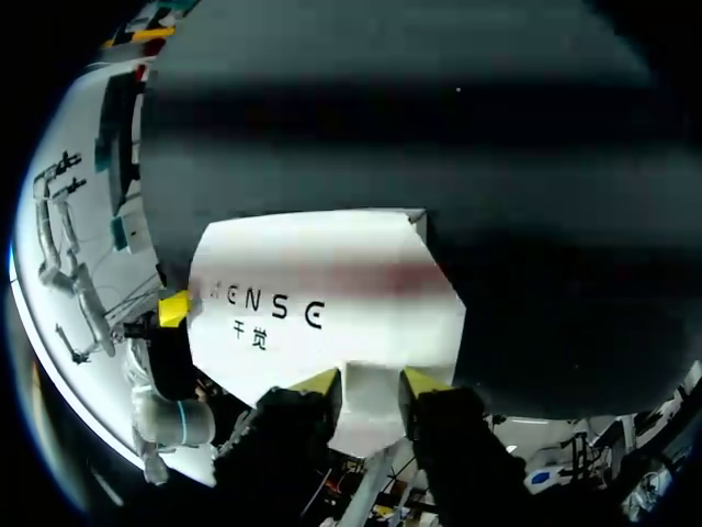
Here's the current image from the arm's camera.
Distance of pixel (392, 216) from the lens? approximately 12.2cm
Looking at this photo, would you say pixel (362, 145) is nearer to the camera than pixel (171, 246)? yes
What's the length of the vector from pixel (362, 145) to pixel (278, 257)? approximately 9.6cm
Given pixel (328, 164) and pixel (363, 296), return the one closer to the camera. pixel (363, 296)
